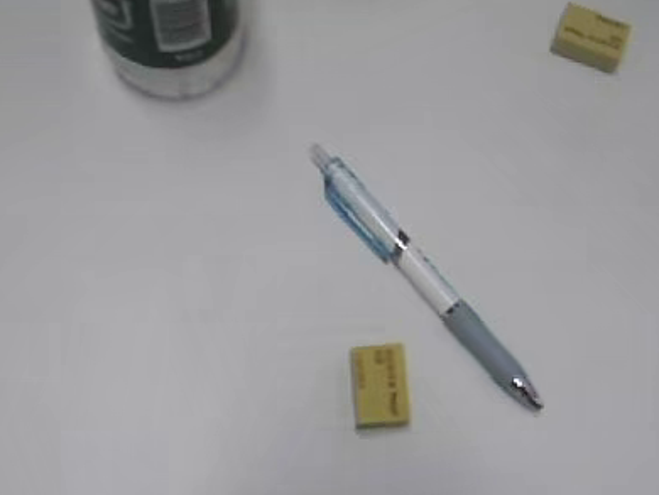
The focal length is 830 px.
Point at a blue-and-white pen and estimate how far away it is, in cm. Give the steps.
Location: (423, 277)
Endpoints: (311, 154), (535, 411)
Span in pixels = √((535 - 311)² + (411 - 154)²) = 341 px
Physical span ≈ 14.6 cm
Depth = focal length · physical span / span in pixels = 830 · 14.6 / 341 = 35.5 cm
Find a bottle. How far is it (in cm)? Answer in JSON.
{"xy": [168, 36], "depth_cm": 32.2}
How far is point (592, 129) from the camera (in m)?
0.38
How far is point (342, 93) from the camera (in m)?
0.37
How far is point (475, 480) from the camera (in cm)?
33.1
